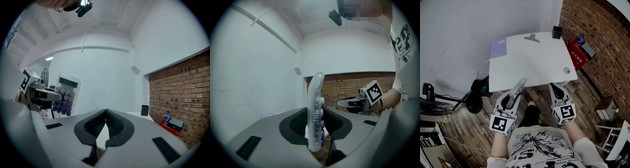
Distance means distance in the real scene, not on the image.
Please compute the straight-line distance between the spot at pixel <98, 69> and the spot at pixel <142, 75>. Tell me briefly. Roughly 1071 millimeters in a straight line.
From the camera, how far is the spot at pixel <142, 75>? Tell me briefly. 1030 millimeters, roughly.
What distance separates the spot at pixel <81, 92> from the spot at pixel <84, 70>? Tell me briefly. They're about 504 millimeters apart.
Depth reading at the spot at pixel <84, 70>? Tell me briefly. Estimated at 1083 millimeters.
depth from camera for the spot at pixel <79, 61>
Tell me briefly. 1106 millimeters, roughly.
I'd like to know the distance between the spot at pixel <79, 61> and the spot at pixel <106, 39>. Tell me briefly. Around 1036 millimeters.
